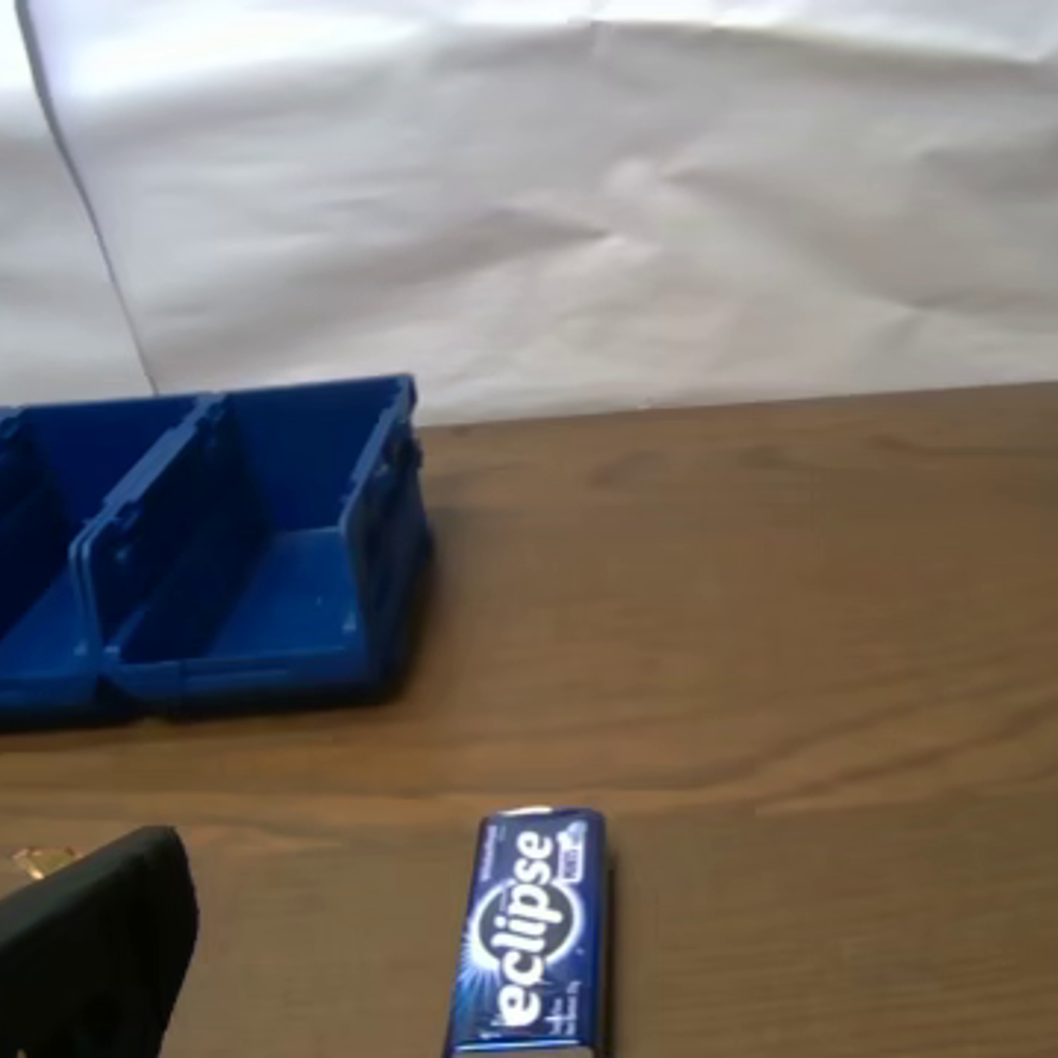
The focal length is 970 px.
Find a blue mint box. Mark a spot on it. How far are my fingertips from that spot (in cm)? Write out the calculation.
Where the fingertips would meet: pixel (658, 834), depth ≈ 9.9 cm
Blue mint box: pixel (533, 938), depth ≈ 25.8 cm
Forward = object depth − fingertip depth = 25.8 − 9.9 = 15.9 cm
Right of the fingertips ≈ -3.3 cm
Down from the fingertips ≈ 7.7 cm
Distance = √(forward² + right² + down²) = √(15.9² + (-3.3)² + 7.7²) = 18.0 cm
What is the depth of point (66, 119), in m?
0.504
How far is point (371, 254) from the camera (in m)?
0.549
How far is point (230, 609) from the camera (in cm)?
43.9
